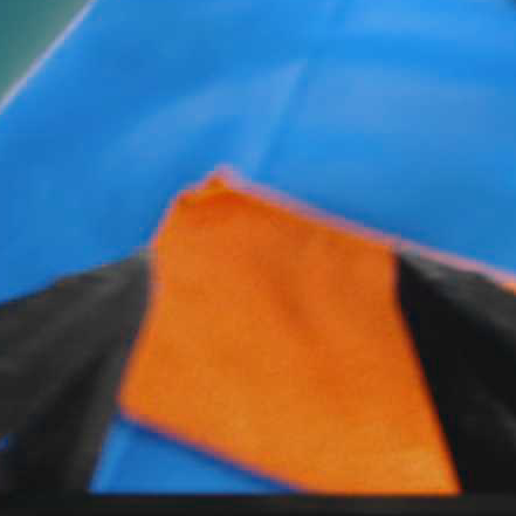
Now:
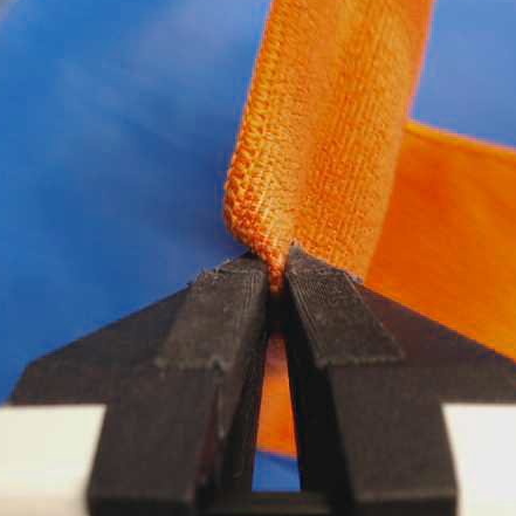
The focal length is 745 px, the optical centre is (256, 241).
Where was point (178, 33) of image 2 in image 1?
[136, 158]
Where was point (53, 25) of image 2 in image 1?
[37, 146]
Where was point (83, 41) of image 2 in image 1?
[60, 160]
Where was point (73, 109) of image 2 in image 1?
[49, 210]
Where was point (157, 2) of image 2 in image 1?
[120, 134]
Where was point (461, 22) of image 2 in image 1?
[353, 162]
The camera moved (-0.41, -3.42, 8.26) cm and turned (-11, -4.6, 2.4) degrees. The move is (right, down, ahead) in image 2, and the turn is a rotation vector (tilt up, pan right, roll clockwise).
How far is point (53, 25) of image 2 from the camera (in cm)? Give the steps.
Same point in image 1: (37, 146)
Lens distortion: small
Without the rotation = (37, 146) rotated by (11, 4.6, -2.4) degrees = (86, 7)
Disparity in x = 86 − 53 = 33 px
Pixels from centre = 86 − 256 = -170 px
Depth = (focal length × move right − pixels from centre × move ahead) ÷ disparity = (745 × (-0.41) − (-170) × 8.26) ÷ 33 = (-305.45 − (-1404.2)) ÷ 33 = 1098.75 ÷ 33 = 33.3 cm
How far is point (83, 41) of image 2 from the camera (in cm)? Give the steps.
Same point in image 1: (60, 160)
Lens distortion: small
Without the rotation = (60, 160) rotated by (11, 4.6, -2.4) degrees = (110, 21)
Disparity in x = 110 − 83 = 27 px
Pixels from centre = 110 − 256 = -146 px
Depth = (focal length × move right − pixels from centre × move ahead) ÷ disparity = (745 × (-0.41) − (-146) × 8.26) ÷ 27 = (-305.45 − (-1205.96)) ÷ 27 = 900.51 ÷ 27 = 33.4 cm
